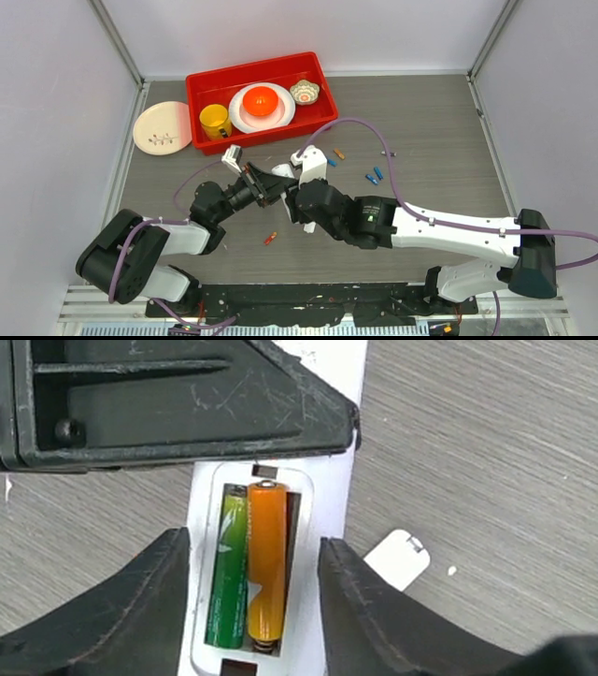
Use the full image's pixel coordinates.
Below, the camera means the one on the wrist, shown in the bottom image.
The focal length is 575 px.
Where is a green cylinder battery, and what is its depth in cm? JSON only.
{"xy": [229, 568], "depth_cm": 15.3}
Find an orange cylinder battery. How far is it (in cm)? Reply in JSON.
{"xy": [268, 561], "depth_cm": 15.1}
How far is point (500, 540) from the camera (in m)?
0.322
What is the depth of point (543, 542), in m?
0.319
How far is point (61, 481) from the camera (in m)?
0.362
